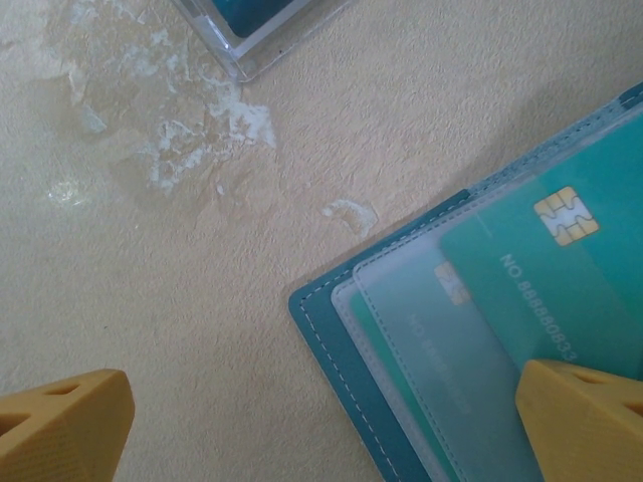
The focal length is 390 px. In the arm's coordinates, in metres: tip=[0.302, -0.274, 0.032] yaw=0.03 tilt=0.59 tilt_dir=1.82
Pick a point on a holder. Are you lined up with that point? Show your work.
Holder: pixel (332, 331)
Spot straight below the gripper: (327, 370)
Gap right in the image ≈ 0.001 m
Gap up in the image ≈ 0.010 m
Image right, in the arm's axes = (cos(yaw), sin(yaw)) = (cos(0.03), sin(0.03)) = (1.000, 0.030)
Image up, in the arm's axes = (-sin(yaw), cos(yaw)) = (-0.030, 1.000)
Move = gap right · image right + gap up · image up = 0.001 · (1.000, 0.030) + 0.010 · (-0.030, 1.000) = (0.001, 0.010) m
New position = tip + move = (0.302, -0.274) + (0.001, 0.010) = (0.303, -0.264) m
Length of the move = √(0.001² + 0.010²) = 0.010 m
Lined up (within 0.02 m)? 0.010 < 0.02, so yes
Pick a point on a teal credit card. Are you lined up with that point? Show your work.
Teal credit card: pixel (564, 282)
Spot straight below the gripper: (327, 370)
Gap right in the image ≈ 0.057 m
Gap up in the image ≈ 0.023 m
Image right, in the arm's axes = (cos(yaw), sin(yaw)) = (cos(0.03), sin(0.03)) = (1.000, 0.030)
Image up, in the arm's axes = (-sin(yaw), cos(yaw)) = (-0.030, 1.000)
Move = gap right · image right + gap up · image up = 0.057 · (1.000, 0.030) + 0.023 · (-0.030, 1.000) = (0.056, 0.025) m
New position = tip + move = (0.302, -0.274) + (0.056, 0.025) = (0.358, -0.249) m
Length of the move = √(0.056² + 0.025²) = 0.061 m
Lined up (within 0.02 m)? 0.061 ≥ 0.02, so no
